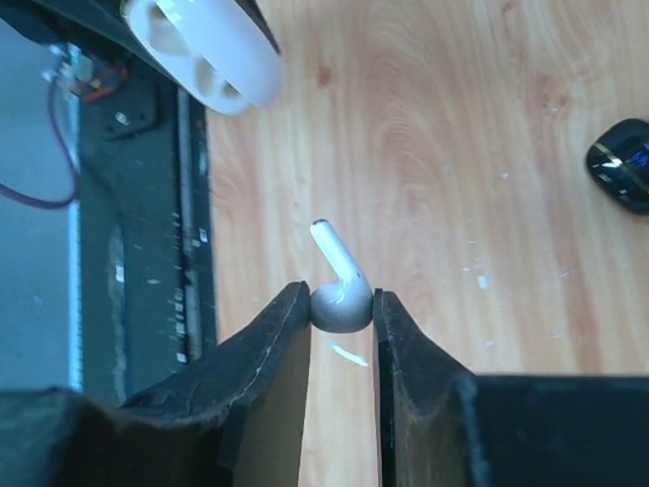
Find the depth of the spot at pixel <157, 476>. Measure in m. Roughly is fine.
0.05 m

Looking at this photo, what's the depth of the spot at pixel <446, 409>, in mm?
39 mm

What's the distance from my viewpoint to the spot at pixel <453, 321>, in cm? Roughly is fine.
34 cm

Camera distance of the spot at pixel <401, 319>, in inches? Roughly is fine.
4 in

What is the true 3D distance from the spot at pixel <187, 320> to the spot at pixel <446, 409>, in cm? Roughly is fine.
43 cm

